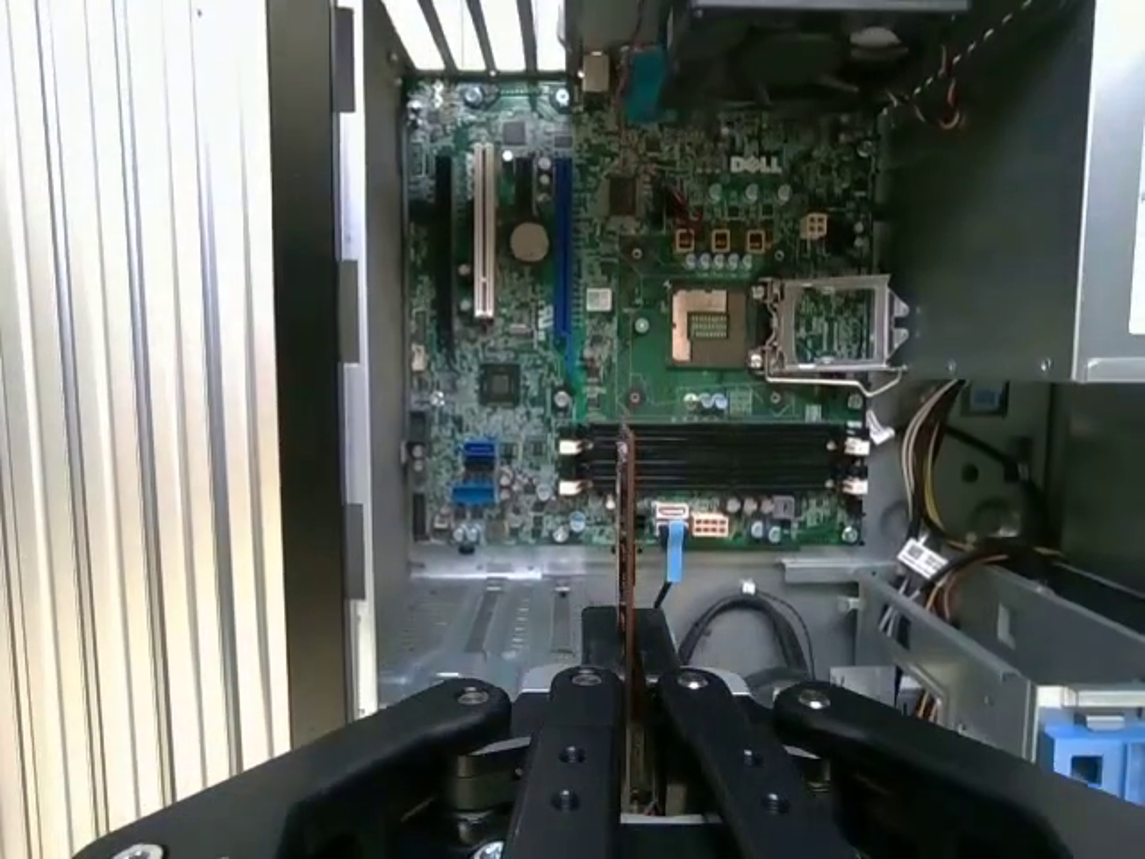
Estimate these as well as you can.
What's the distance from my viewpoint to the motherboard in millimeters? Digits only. 368
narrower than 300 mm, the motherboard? Yes
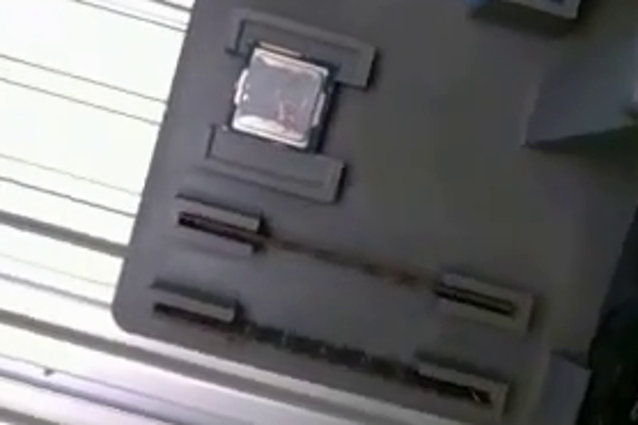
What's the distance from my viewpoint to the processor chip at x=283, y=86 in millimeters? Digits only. 353
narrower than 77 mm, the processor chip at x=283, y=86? Yes
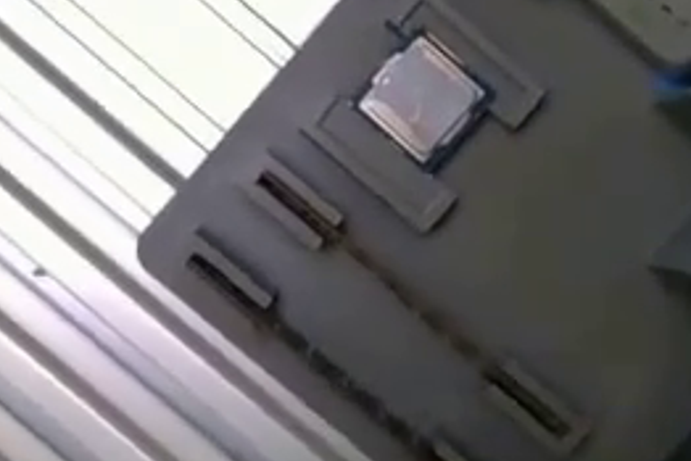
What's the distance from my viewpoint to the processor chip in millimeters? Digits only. 353
